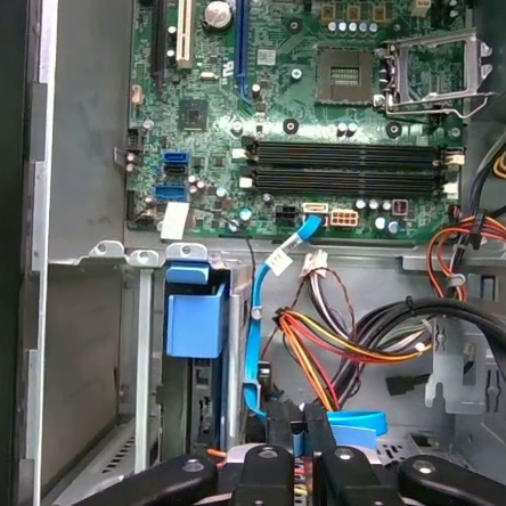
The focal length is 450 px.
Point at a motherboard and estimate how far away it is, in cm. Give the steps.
Location: (279, 82)
Edge pixels: (130, 97), (439, 107)
Apparent size = sqrt((439 - 130)**2 + (107 - 97)**2) = 309 px
Real size ~ 22.8 cm
Distance from the camera = focal length * real size / apparent size = 450 * 22.8 / 309 = 33.2 cm
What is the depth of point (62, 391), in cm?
24.7
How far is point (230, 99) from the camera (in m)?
0.337
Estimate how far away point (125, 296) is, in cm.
35.1
